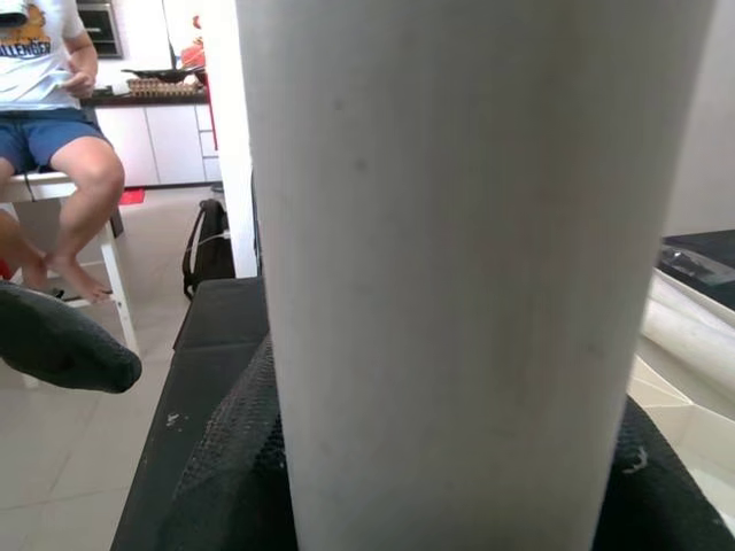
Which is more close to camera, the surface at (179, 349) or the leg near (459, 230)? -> the leg near (459, 230)
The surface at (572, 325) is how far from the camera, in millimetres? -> approx. 52 millimetres
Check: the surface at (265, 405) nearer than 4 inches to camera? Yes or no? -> yes
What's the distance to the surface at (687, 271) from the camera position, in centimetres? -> approx. 56.4 centimetres
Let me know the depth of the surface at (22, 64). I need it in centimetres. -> approx. 105.7 centimetres
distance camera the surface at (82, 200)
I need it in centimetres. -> approx. 104.6 centimetres
